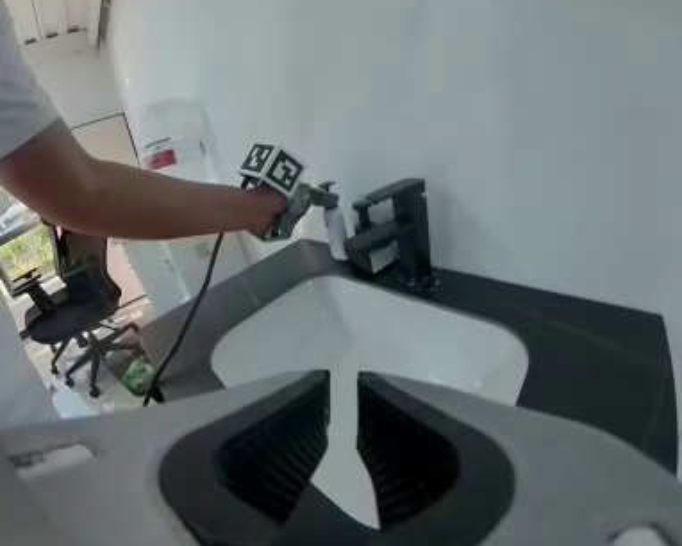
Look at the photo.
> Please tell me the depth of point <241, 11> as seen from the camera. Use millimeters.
474 mm
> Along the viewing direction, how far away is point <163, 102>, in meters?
0.758 m
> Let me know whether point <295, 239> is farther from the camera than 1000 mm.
no
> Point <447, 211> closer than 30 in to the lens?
yes
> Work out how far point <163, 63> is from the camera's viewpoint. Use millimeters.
886 mm
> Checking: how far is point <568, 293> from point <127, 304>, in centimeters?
308.9 cm
